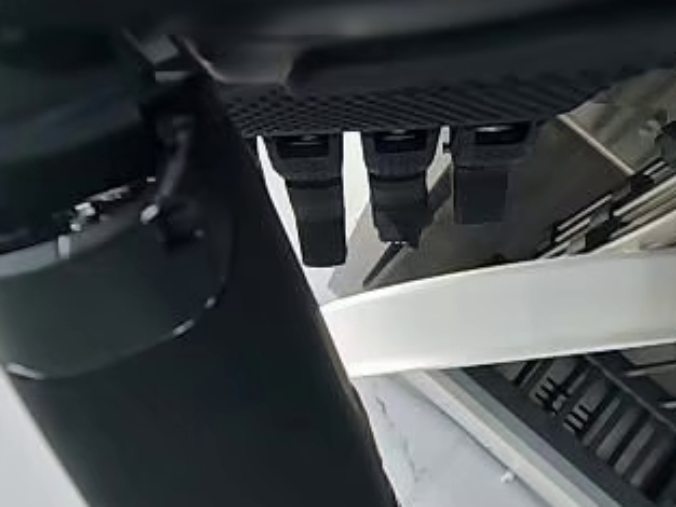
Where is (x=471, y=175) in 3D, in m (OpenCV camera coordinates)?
(0.031, -0.018, 0.157)

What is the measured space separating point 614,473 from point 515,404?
76 mm

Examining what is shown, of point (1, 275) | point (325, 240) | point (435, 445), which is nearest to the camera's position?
point (1, 275)

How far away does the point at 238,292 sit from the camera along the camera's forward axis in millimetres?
60

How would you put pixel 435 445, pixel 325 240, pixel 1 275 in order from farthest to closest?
pixel 435 445, pixel 325 240, pixel 1 275

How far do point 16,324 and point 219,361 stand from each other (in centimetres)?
1.8

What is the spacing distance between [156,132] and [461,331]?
17.9 cm

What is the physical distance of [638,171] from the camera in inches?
9.77

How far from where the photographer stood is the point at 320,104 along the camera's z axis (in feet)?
0.296

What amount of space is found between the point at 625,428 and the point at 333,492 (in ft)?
1.315

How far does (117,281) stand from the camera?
55 millimetres

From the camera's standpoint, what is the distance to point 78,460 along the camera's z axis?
0.061 metres

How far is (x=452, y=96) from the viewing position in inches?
3.39

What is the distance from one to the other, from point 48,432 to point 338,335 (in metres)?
0.191

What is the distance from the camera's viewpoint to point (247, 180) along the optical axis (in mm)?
63

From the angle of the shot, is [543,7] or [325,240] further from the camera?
[325,240]

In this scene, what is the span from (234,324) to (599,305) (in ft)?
0.587

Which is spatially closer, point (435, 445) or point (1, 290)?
point (1, 290)

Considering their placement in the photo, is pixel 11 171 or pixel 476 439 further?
pixel 476 439

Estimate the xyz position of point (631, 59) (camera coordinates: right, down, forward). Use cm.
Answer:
(2.5, -1.7, 5.9)

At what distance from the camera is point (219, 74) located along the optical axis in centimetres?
6.2

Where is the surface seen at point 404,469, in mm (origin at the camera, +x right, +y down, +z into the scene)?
(55, 183, 540)

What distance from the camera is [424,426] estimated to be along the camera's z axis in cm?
55.0
